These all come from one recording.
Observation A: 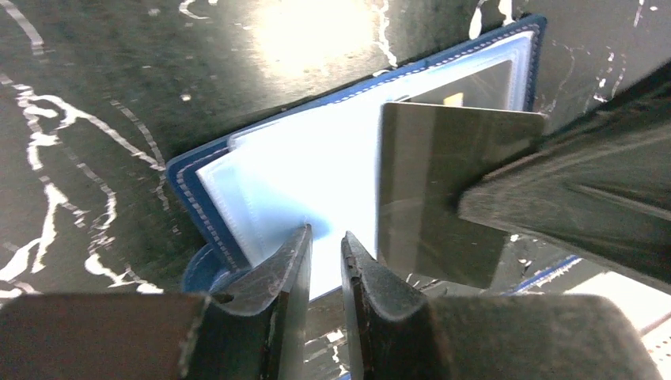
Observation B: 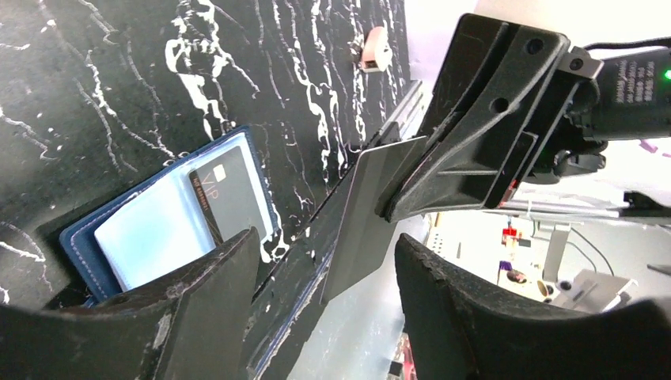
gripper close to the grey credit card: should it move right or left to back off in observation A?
left
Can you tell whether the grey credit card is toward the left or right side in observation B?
left
